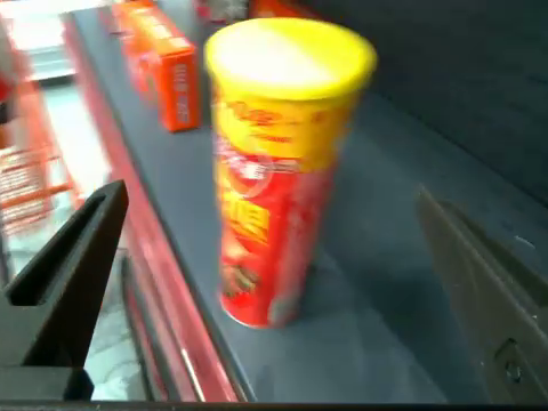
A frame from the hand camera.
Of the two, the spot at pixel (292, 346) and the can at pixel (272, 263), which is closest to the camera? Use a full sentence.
Of the spot at pixel (292, 346) and the can at pixel (272, 263), the camera is closer to the can at pixel (272, 263).
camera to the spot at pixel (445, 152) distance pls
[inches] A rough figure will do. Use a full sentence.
The spot at pixel (445, 152) is at a depth of 18 inches.
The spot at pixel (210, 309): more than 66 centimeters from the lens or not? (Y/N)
N.
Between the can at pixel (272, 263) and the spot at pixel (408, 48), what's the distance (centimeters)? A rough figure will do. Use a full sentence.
The spot at pixel (408, 48) lies at a distance from the can at pixel (272, 263) of about 35 centimeters.
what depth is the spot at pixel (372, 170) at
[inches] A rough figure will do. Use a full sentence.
The estimated depth of the spot at pixel (372, 170) from the camera is 18 inches.
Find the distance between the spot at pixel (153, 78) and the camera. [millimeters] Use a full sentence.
Relative to the camera, the spot at pixel (153, 78) sits at a depth of 429 millimeters.
